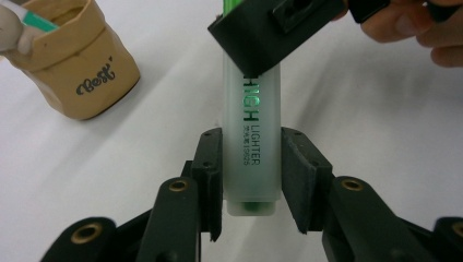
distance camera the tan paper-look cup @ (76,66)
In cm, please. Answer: Its depth is about 17.5 cm.
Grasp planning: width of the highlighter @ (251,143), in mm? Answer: I'd say 20 mm.
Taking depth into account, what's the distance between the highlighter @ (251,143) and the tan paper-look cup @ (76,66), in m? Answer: Best guess: 0.163 m.
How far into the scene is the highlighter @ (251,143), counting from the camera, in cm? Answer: That's 8.0 cm.
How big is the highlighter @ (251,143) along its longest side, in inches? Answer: Roughly 1.9 in at its longest.
